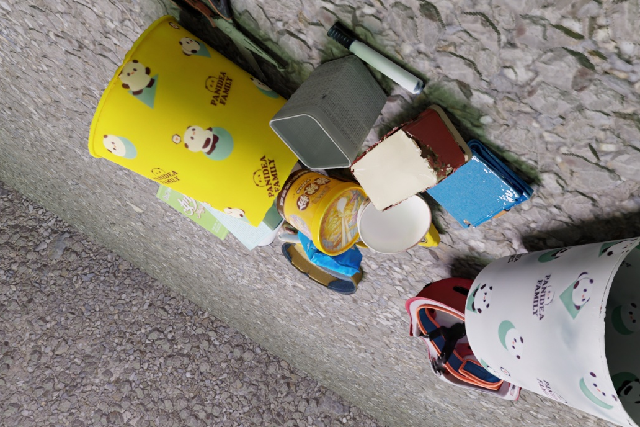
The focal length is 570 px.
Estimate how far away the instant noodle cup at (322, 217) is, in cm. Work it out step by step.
Edges: (276, 201), (357, 224)
Actual size across the view ≈ 13.6 cm
Size in the image = sqrt((357 - 276)^2 + (224 - 201)^2) = 84 px
Depth = focal length * actual size / size in the image = 570 * 13.6 / 84 = 92.3 cm
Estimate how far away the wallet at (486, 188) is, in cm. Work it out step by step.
Edges: (466, 143), (528, 199)
Actual size across the view ≈ 11.1 cm
Size in the image = sqrt((528 - 466)^2 + (199 - 143)^2) = 84 px
Depth = focal length * actual size / size in the image = 570 * 11.1 / 84 = 75.3 cm
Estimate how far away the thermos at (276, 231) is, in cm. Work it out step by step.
Edges: (301, 166), (265, 246)
Actual size across the view ≈ 16.0 cm
Size in the image = sqrt((301 - 265)^2 + (246 - 166)^2) = 88 px
Depth = focal length * actual size / size in the image = 570 * 16.0 / 88 = 103.6 cm
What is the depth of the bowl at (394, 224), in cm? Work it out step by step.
Edges: (357, 223), (431, 223)
Actual size across the view ≈ 11.5 cm
Size in the image = 431 - 357 = 74 px
Depth = focal length * actual size / size in the image = 570 * 11.5 / 74 = 88.6 cm
